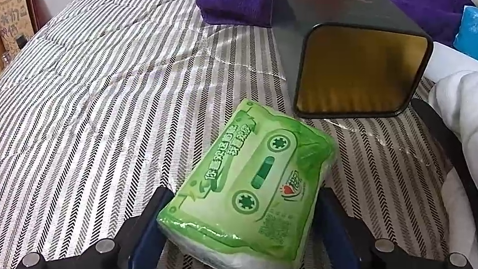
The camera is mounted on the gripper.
How much is the width of the green tissue pack? Give it in inches. Just the number. 1.9
Need depth of the green tissue pack from the camera. Give it in inches. Just the number. 3.6
